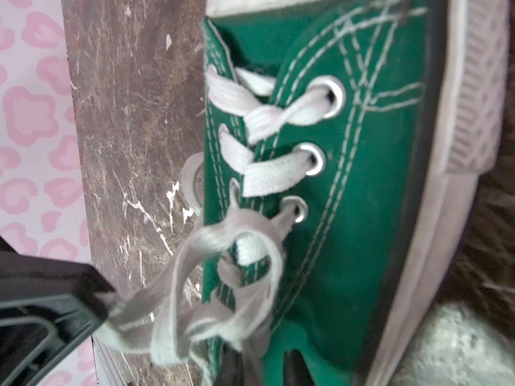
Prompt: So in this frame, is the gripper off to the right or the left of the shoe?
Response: left

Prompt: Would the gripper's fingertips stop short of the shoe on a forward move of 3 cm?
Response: No.

